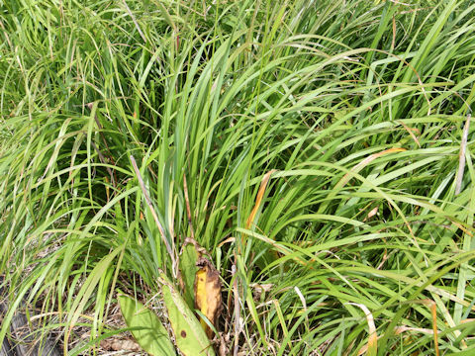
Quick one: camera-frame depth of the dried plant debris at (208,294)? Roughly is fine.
Around 941 mm
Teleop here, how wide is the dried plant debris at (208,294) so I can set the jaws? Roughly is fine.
Around 34 mm
